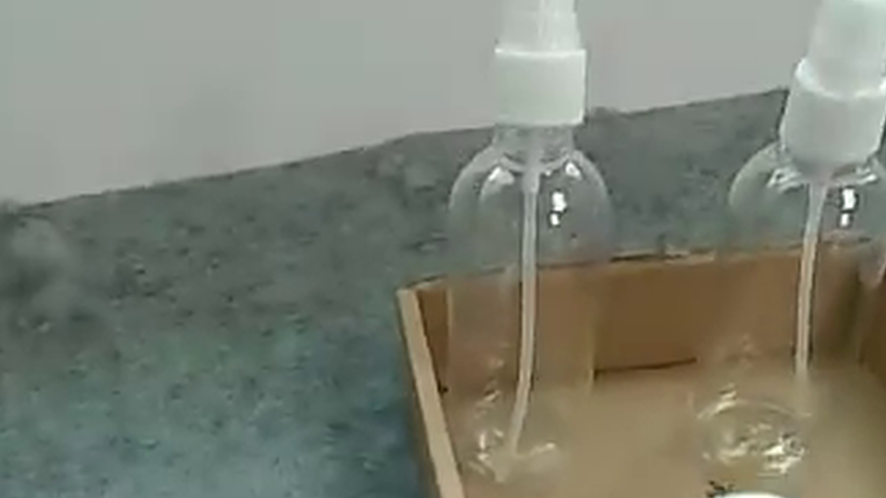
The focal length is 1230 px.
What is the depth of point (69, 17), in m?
0.435
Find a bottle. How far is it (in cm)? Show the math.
Position in the image: (531, 209)
Opposite edges: (449, 209), (611, 211)
Span in the image = √((611 − 449)² + (211 − 209)²) = 162 px
Actual span ≈ 4.0 cm
Depth = focal length × actual span / span in the image = 1230 × 4.0 / 162 = 30.4 cm
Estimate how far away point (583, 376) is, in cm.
33.8
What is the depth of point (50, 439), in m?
0.375
